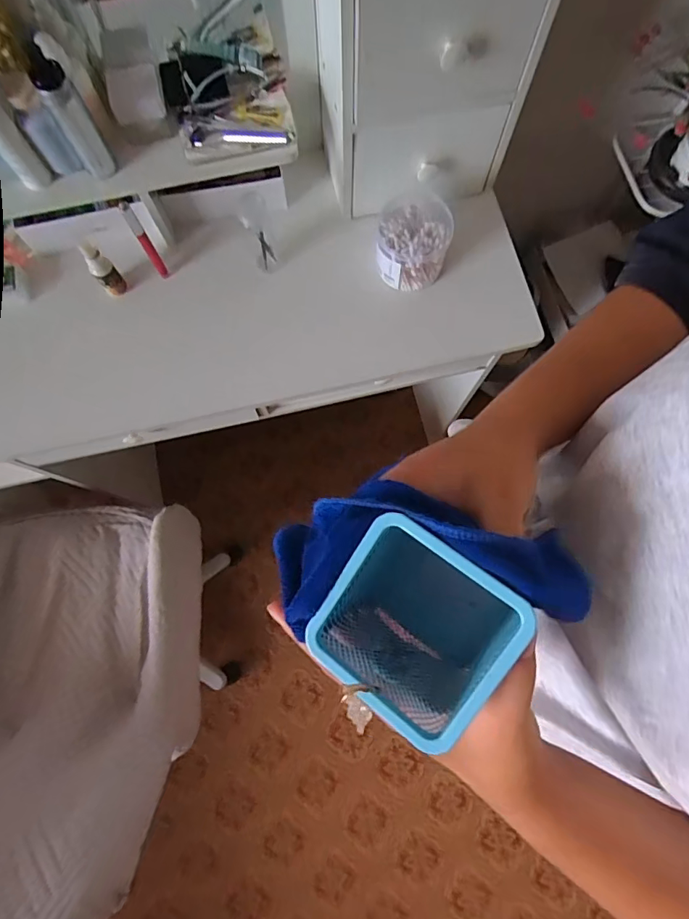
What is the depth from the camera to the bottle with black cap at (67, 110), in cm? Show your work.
Edge pixels: (29, 45), (110, 177)
Real size across the view ≈ 17.3 cm
Apparent size = √((110 - 29)² + (177 - 45)²) = 155 px
Focal length ≈ 480 px
Depth = focal length · real size / apparent size = 480 · 17.3 / 155 = 53.6 cm
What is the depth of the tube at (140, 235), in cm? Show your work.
Edge pixels: (120, 202), (167, 278)
Real size across the view ≈ 11.8 cm
Apparent size = √((167 - 120)² + (278 - 202)²) = 89 px
Depth = focal length · real size / apparent size = 480 · 11.8 / 89 = 63.6 cm
